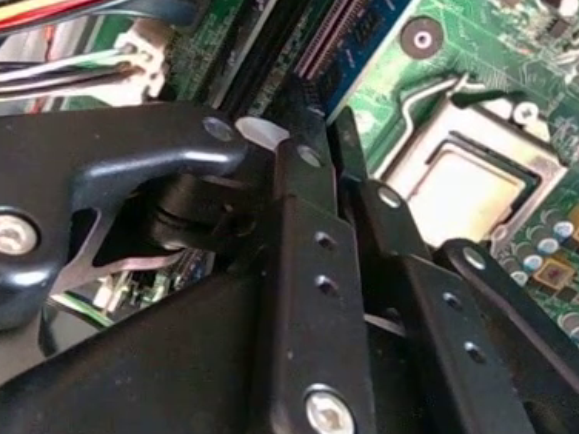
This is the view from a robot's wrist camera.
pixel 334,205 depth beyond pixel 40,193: 37 mm.
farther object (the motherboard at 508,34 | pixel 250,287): The motherboard at 508,34.
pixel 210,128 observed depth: 115 mm.
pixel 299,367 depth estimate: 73 mm.
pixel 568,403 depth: 103 mm.
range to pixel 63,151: 89 mm.
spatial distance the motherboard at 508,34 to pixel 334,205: 88 mm.
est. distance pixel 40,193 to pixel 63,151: 11 mm.
